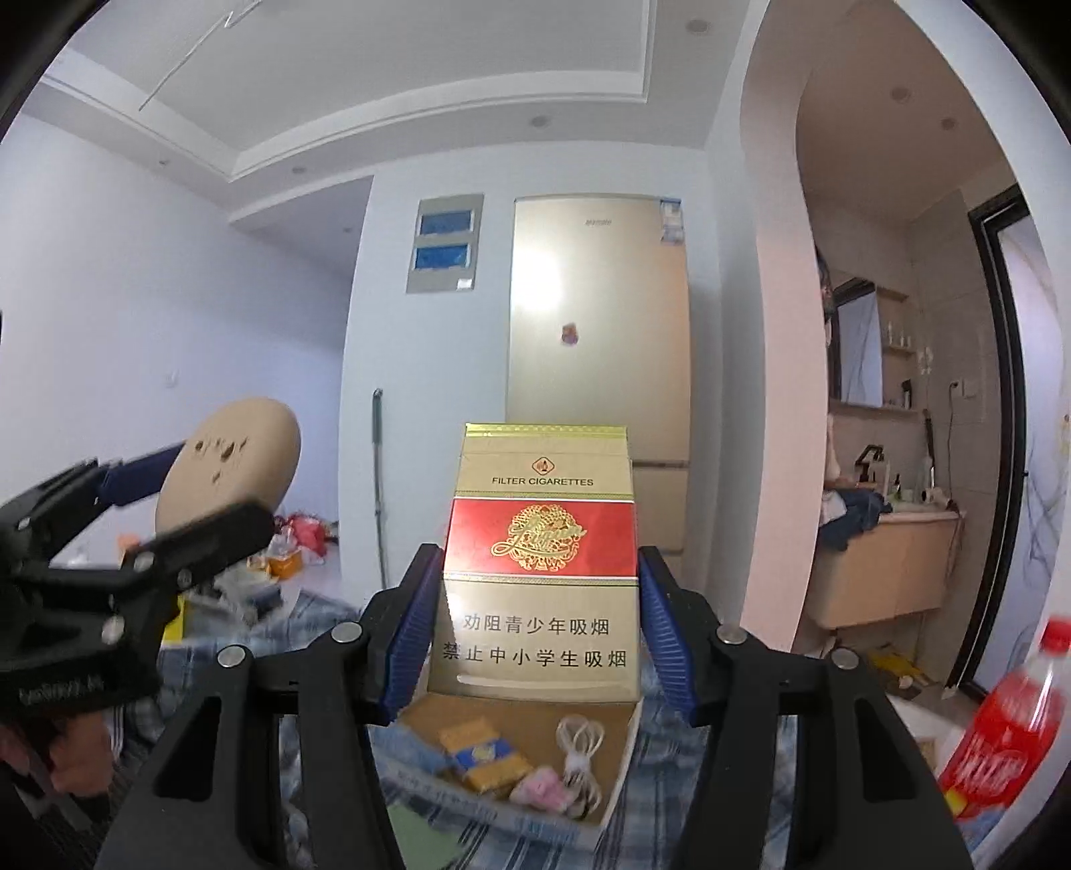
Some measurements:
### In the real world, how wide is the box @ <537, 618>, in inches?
2.1 inches

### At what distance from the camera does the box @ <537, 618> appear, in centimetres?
10.1 centimetres

